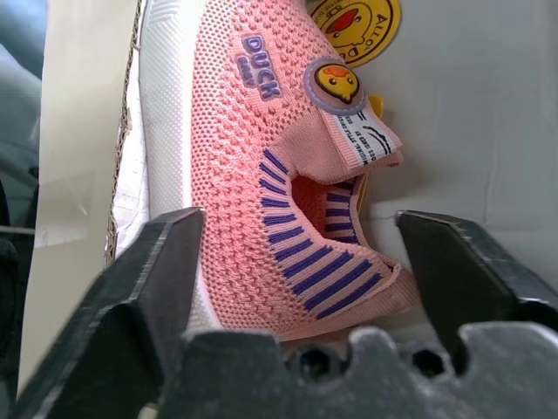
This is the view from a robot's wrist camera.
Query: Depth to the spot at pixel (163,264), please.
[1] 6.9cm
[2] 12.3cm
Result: 1
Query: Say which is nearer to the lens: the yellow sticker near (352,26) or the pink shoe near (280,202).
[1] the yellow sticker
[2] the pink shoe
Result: 2
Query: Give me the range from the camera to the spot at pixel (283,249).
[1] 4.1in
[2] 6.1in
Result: 1
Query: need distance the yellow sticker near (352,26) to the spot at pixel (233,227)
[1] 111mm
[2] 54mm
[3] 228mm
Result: 1
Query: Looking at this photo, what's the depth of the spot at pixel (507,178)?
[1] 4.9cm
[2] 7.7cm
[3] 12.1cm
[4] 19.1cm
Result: 3
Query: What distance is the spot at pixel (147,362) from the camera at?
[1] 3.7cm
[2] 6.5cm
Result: 2
